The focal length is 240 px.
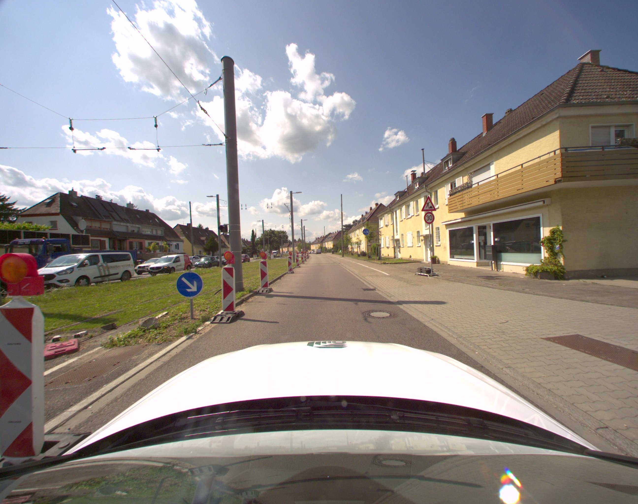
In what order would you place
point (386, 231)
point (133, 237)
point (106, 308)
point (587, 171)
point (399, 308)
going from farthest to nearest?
point (133, 237) → point (386, 231) → point (587, 171) → point (106, 308) → point (399, 308)

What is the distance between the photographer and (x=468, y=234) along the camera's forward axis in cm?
1474

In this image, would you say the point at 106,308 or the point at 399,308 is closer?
the point at 399,308

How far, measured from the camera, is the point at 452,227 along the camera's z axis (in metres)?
16.5

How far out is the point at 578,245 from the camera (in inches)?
359

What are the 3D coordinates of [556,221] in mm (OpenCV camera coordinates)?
(9119, -1108, 9359)

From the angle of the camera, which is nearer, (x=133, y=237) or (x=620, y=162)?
(x=620, y=162)

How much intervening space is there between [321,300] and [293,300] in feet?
2.92

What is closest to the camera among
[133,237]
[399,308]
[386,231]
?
[399,308]

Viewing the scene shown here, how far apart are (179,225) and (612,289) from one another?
232ft

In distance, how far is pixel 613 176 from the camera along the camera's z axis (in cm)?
809

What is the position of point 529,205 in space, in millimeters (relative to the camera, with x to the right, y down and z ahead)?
(8740, -1891, 10143)

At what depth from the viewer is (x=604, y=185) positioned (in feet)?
30.1

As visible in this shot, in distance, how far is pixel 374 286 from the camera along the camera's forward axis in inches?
386

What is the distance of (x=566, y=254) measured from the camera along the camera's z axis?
915 centimetres

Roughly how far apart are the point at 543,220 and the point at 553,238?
0.86m

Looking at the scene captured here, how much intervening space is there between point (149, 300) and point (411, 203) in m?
22.0

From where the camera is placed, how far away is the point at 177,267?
21.9m

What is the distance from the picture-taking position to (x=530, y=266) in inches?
377

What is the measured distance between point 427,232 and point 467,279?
1104 centimetres

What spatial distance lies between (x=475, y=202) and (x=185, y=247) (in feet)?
203

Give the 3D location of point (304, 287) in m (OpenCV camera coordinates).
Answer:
(-0.81, 1.54, 10.12)

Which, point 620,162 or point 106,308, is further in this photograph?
point 620,162
